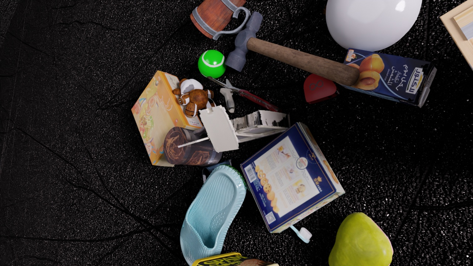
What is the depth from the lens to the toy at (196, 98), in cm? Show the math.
Opposite edges: (184, 78), (201, 109)
Physical span across the view ≈ 8.4 cm
Span in the image = √((201 - 184)² + (109 - 78)²) = 35 px
Focal length ≈ 340 px
Distance from the camera = focal length · physical span / span in the image = 340 · 8.4 / 35 = 81.6 cm
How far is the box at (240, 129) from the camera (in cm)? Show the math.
Opposite edges: (178, 147), (289, 118)
Physical span across the view ≈ 21.0 cm
Span in the image = √((289 - 178)² + (147 - 118)²) = 115 px
Distance from the camera = focal length · physical span / span in the image = 340 · 21.0 / 115 = 62.1 cm
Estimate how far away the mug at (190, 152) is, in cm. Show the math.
Opposite edges: (163, 149), (222, 152)
Physical span across the view ≈ 12.9 cm
Span in the image = √((222 - 163)² + (152 - 149)²) = 59 px
Distance from the camera = focal length · physical span / span in the image = 340 · 12.9 / 59 = 74.3 cm
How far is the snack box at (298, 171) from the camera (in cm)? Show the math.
Opposite edges: (270, 142), (311, 213)
Physical span across the view ≈ 14.6 cm
Span in the image = √((311 - 270)² + (213 - 142)²) = 82 px
Distance from the camera = focal length · physical span / span in the image = 340 · 14.6 / 82 = 60.5 cm
